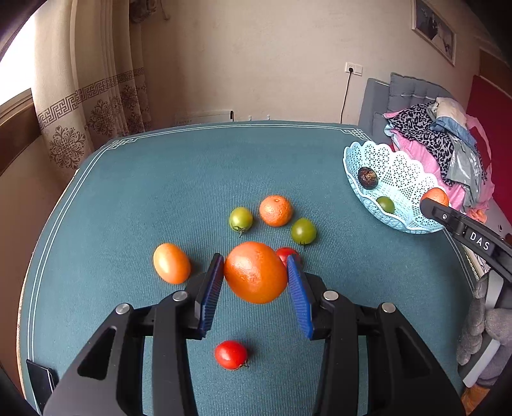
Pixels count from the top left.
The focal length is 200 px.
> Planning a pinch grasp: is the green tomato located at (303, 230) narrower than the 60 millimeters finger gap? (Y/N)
Y
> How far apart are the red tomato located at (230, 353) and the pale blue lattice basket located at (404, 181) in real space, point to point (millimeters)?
About 405 millimeters
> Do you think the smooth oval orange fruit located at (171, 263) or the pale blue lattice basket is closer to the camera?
The smooth oval orange fruit
